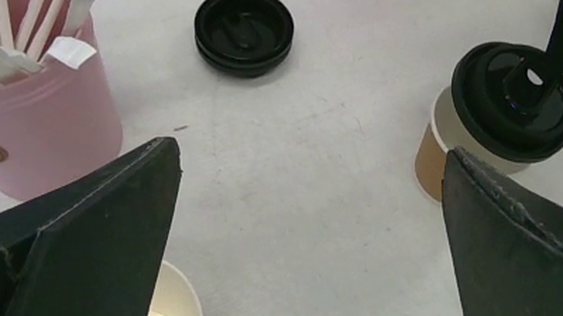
**Moving the pink cup away from the photo's centre by pushing: which side is the pusher on, left or right?**
Right.

**Is the pink cup in the direction the gripper goes when it moves right in the camera image?**
No.

**If a fog effect that thickens with distance were added to this image, which of the pink cup or the black lid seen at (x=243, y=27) would look more washed out?**
The black lid.

**First claim: the black lid is not nearer the camera than the pink cup. Second claim: the pink cup is not nearer the camera than the black lid. Which is accurate, the second claim or the first claim?**
The first claim.

